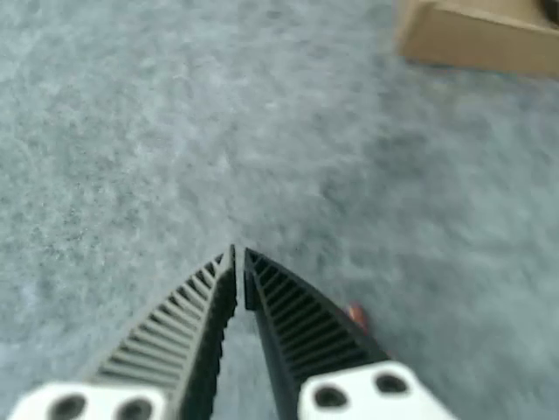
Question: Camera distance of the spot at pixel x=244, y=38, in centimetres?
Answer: 20 cm.

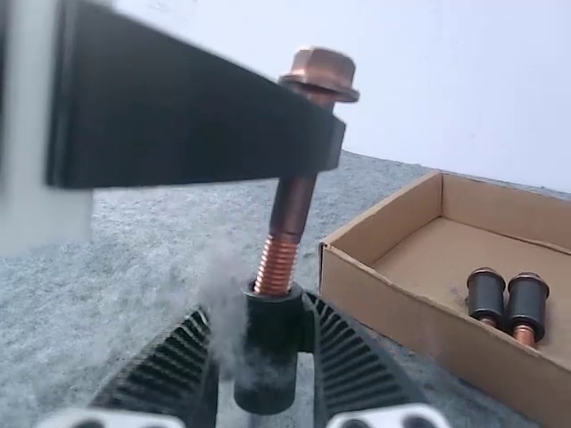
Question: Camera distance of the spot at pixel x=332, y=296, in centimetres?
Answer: 23 cm.

